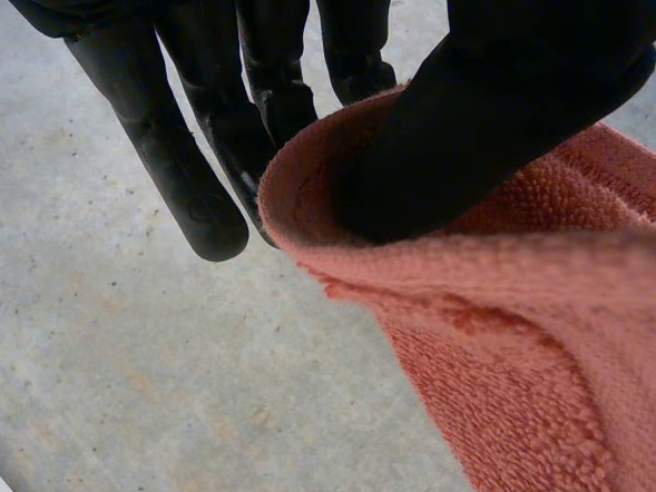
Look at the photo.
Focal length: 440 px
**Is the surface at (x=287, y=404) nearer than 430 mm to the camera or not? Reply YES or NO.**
NO

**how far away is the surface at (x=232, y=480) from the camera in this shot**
Roughly 655 mm

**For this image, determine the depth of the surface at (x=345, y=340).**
Roughly 727 mm

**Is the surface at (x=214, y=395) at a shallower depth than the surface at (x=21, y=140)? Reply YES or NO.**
YES

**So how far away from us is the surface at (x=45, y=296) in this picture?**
Roughly 724 mm

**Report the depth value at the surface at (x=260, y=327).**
Roughly 725 mm

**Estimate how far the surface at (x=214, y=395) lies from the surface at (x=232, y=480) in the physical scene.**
Roughly 128 mm

